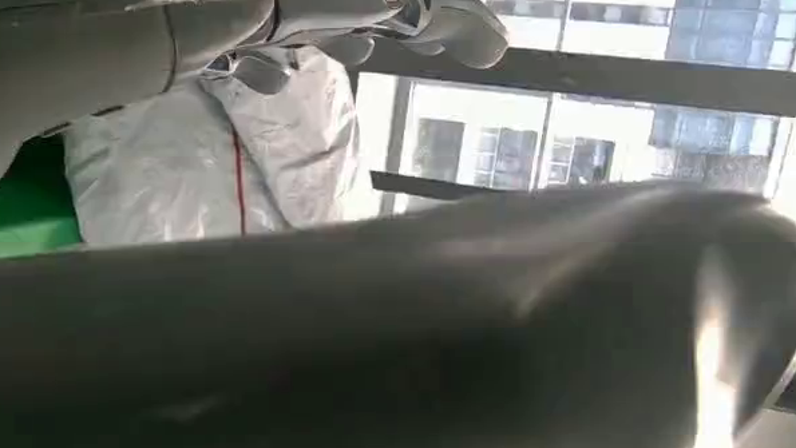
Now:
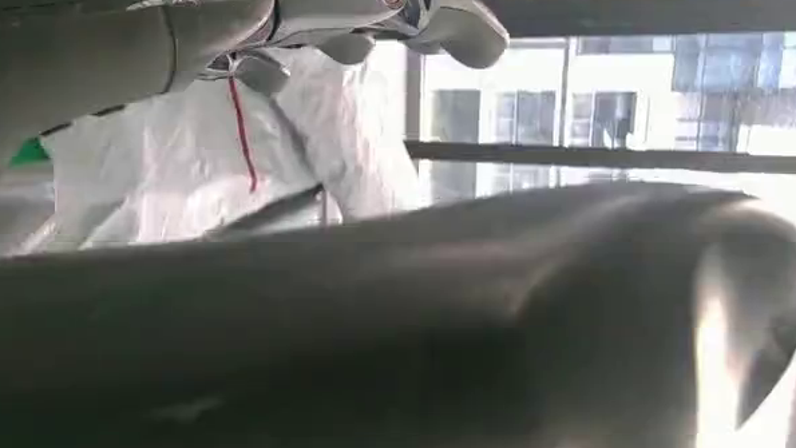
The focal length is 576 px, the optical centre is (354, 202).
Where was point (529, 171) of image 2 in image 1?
hidden
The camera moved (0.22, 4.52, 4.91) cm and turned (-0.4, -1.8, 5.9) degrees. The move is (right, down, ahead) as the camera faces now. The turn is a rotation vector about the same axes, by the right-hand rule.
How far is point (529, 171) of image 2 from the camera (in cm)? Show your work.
Same point in image 1: hidden, so can't triangulate
Estimated depth ~ 175.8 cm
